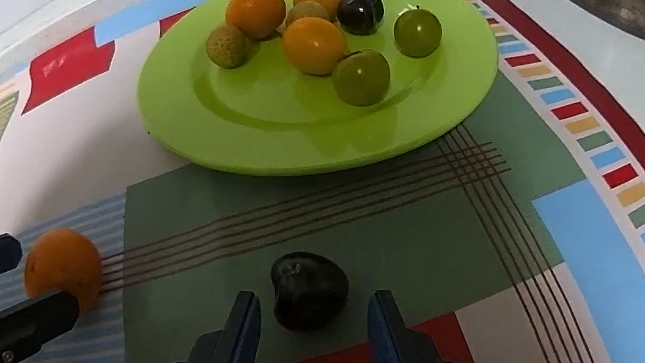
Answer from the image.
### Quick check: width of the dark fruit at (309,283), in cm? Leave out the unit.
2.4

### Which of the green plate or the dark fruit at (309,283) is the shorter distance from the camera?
dark fruit

